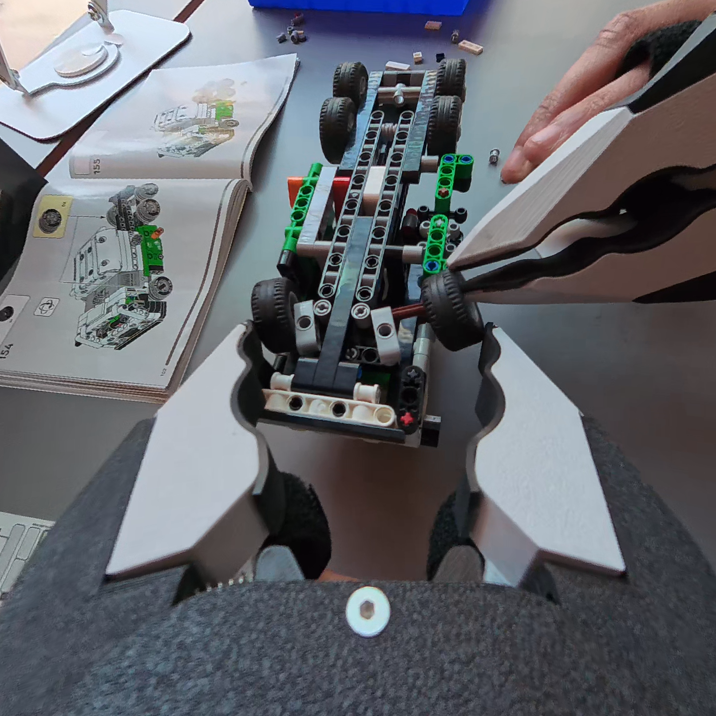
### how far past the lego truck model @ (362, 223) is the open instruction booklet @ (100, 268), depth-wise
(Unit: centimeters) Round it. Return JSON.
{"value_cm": 14}

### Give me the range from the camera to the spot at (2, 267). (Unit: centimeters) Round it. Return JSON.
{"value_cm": 31}

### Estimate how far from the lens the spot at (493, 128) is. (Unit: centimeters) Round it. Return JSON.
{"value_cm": 30}

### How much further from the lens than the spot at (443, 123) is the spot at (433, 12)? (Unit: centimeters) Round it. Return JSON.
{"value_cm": 22}

